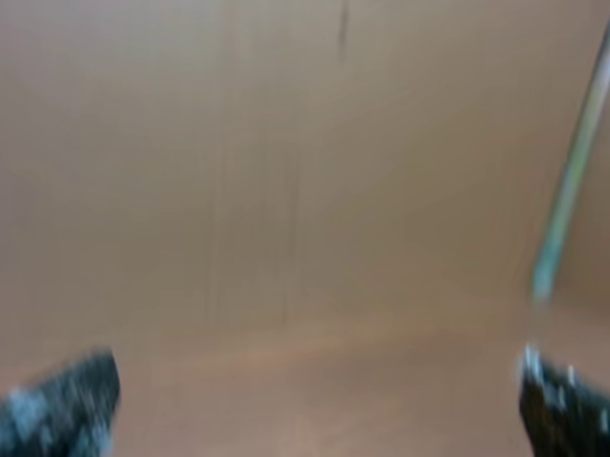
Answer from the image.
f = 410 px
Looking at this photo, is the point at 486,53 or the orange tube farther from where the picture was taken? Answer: Orange tube not found
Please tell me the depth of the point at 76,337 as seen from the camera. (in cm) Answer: 64.8
